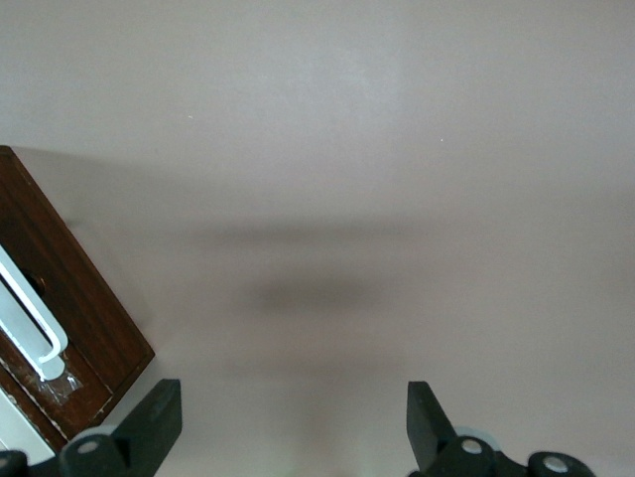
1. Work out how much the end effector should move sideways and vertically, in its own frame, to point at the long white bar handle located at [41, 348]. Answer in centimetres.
Left: 27.8 cm, then down: 9.5 cm
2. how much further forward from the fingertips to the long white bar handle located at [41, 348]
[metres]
0.225 m
